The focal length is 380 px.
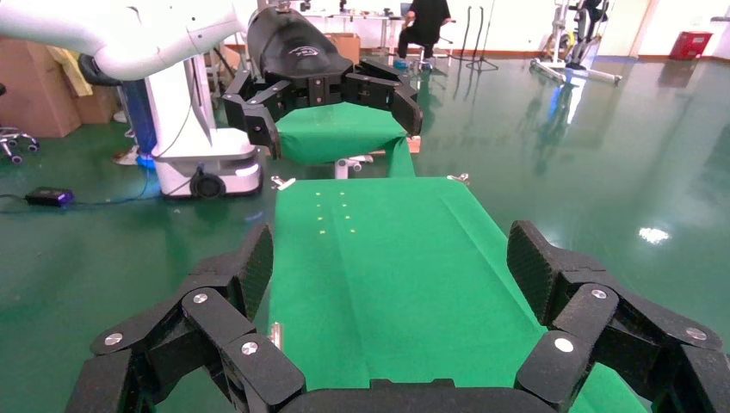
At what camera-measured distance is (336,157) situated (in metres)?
1.420

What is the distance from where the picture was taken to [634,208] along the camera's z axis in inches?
77.61

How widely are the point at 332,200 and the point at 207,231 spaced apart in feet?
2.961

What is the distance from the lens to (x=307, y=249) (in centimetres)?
84.2

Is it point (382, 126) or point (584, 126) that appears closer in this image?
point (382, 126)

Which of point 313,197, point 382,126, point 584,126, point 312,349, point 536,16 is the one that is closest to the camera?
point 312,349

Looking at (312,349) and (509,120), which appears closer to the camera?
(312,349)

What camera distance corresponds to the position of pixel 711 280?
59.73 inches

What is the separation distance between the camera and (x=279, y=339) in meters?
0.638

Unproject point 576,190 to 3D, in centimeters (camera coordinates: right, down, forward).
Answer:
(119.4, -11.5, 213.5)

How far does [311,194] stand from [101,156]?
1.971 meters

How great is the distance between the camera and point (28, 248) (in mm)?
1565

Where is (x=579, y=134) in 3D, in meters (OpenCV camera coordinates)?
(1.593, -0.572, 2.800)

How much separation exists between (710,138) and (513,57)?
109.61 inches

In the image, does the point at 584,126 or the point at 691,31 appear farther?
the point at 691,31

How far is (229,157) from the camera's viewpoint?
5.956 feet

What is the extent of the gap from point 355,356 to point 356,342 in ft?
0.085

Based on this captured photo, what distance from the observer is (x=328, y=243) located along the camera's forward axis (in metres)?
0.860

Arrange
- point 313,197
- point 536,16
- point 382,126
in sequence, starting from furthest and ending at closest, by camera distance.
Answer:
1. point 536,16
2. point 382,126
3. point 313,197

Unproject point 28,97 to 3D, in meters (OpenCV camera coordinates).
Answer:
(-2.057, -0.688, 2.260)

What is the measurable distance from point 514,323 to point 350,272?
0.326 metres

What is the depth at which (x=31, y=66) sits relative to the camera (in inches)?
85.41

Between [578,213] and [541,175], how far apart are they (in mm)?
433
